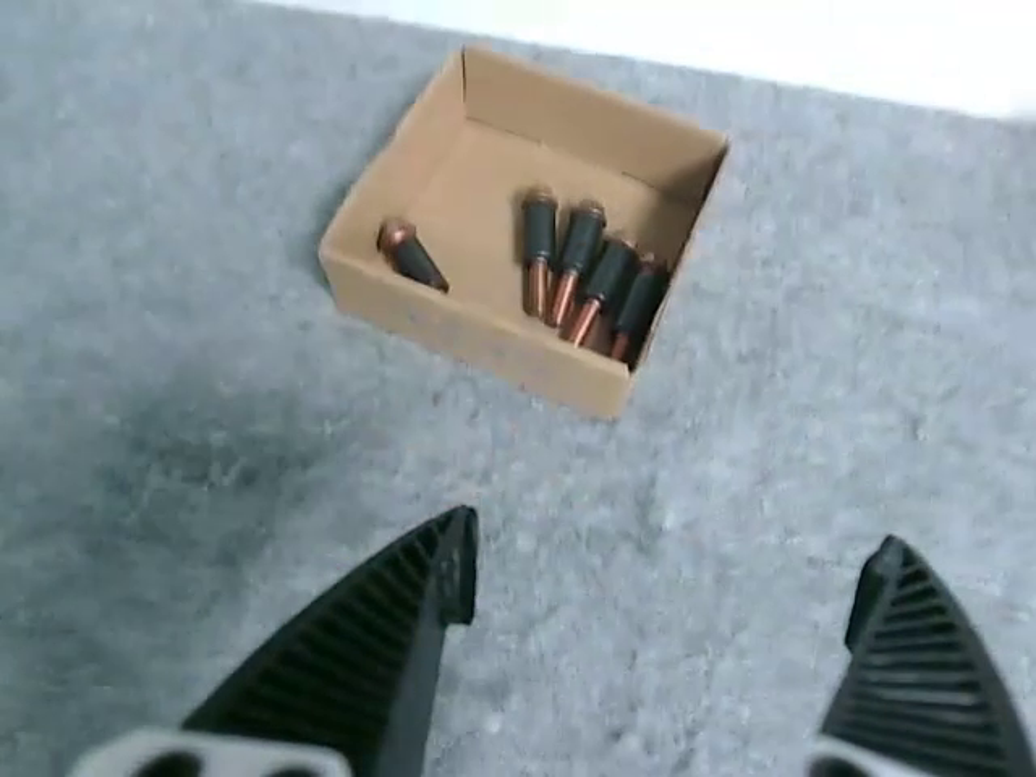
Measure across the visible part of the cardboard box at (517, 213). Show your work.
Real size ≈ 16.1 cm
Opposite edges: (460, 358), (571, 81)
Size in the image = sqrt((571 - 460)^2 + (358 - 81)^2) = 298 px
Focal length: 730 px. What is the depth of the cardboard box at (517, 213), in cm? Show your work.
Distance from the camera = focal length * real size / size in the image = 730 * 16.1 / 298 = 39.4 cm
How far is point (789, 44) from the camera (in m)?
0.45
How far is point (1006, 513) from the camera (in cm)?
34.4
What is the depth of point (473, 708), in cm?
29.3
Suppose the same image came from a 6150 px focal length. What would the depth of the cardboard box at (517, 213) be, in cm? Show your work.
Distance from the camera = focal length * real size / size in the image = 6150 * 16.1 / 298 = 332.3 cm
